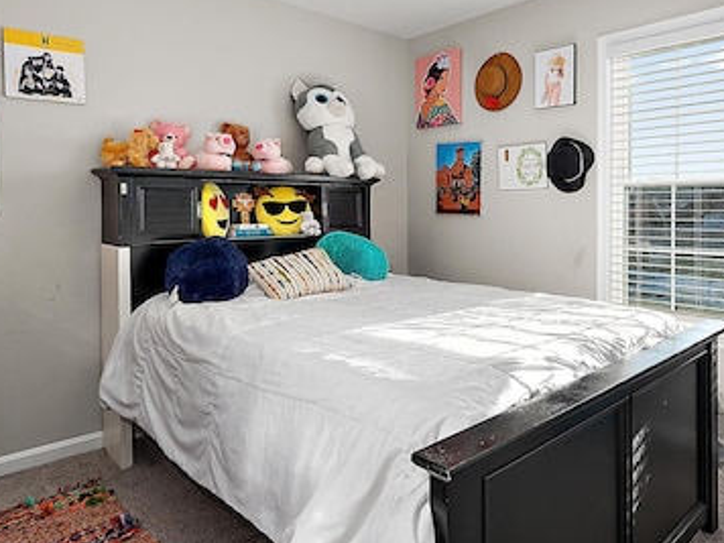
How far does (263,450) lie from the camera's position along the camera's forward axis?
5.65 ft

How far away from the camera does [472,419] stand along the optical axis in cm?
127

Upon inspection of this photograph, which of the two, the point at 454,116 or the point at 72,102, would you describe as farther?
the point at 454,116

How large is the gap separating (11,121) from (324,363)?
1985 millimetres

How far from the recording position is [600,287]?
3050mm

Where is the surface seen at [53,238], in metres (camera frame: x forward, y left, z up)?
(2.80, 1.43, 0.17)

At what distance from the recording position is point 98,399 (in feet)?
9.88

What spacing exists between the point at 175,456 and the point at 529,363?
1345 millimetres

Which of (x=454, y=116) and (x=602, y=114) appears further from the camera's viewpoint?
(x=454, y=116)

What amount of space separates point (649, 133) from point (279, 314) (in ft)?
6.91

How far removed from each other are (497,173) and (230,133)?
163 cm

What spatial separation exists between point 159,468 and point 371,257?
1419mm

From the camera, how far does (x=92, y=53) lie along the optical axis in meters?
2.79

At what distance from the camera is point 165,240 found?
284 centimetres

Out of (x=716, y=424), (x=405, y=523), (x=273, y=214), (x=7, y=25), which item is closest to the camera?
(x=405, y=523)

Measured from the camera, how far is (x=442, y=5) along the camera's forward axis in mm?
3372

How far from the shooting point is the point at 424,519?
1.16 metres

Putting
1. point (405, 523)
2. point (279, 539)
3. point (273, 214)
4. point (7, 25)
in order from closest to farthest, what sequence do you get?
point (405, 523) → point (279, 539) → point (7, 25) → point (273, 214)

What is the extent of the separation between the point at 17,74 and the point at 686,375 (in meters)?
3.01

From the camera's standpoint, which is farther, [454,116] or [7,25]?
[454,116]

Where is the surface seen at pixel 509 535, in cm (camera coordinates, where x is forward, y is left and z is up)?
(127, -33, -57)

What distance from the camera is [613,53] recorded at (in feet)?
9.46

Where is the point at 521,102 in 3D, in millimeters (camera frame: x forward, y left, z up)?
(3320, -983, 1035)
